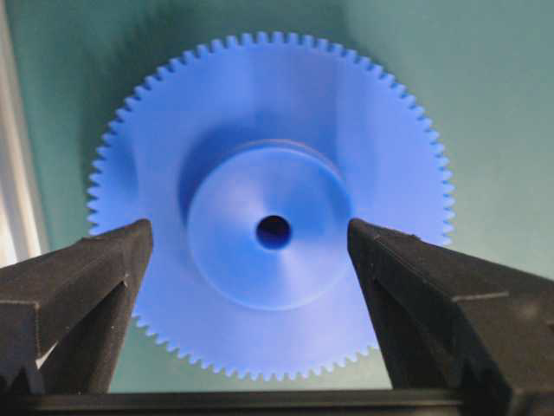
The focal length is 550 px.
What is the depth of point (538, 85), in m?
0.192
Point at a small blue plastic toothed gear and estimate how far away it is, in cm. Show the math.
Pixel: (270, 208)
Edges: (167, 347), (361, 57)
Size in the image = sqrt((361 - 167)**2 + (347 - 57)**2) = 349 px
Physical size ~ 12.5 cm
Distance from the camera = focal length * physical size / size in the image = 550 * 12.5 / 349 = 19.7 cm
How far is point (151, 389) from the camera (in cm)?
22.5
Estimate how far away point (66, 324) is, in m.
0.109
